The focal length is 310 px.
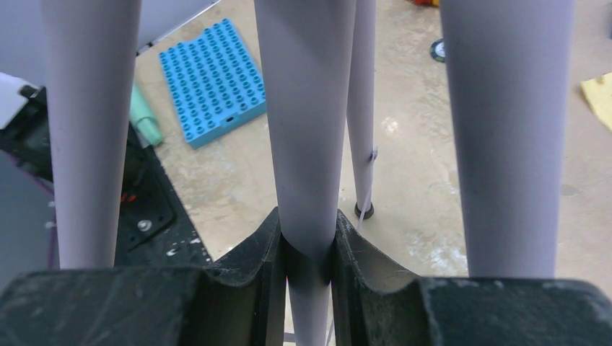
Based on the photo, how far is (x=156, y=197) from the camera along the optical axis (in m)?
0.389

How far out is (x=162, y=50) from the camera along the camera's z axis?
520mm

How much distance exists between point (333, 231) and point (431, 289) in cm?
7.3

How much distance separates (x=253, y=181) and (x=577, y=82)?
385 mm

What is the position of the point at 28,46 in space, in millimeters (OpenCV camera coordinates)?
(-449, -207, 491)

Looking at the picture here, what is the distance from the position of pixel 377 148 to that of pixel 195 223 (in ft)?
0.764

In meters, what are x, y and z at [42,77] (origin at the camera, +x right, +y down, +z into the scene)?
(-0.462, -0.171, 0.531)

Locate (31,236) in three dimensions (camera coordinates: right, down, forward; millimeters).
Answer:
(-373, 78, 412)

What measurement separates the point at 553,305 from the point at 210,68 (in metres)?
0.479

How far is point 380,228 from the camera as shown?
0.325 m

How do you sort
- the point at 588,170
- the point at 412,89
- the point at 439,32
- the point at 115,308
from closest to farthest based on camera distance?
the point at 115,308 → the point at 588,170 → the point at 412,89 → the point at 439,32

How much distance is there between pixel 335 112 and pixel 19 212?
1.818 feet

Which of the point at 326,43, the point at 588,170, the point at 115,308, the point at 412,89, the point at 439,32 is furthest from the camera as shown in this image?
the point at 439,32

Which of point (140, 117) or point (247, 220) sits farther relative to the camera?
point (140, 117)

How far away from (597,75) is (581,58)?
1.07 inches

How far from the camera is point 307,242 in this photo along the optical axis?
3.84 inches

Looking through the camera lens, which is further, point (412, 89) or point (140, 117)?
point (140, 117)

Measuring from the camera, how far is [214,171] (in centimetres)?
39.8

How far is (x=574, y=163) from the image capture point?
31.2 centimetres

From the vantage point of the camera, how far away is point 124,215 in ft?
1.269

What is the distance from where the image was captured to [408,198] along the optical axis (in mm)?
332

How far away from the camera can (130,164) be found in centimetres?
37.8

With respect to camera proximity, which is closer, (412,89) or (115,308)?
(115,308)
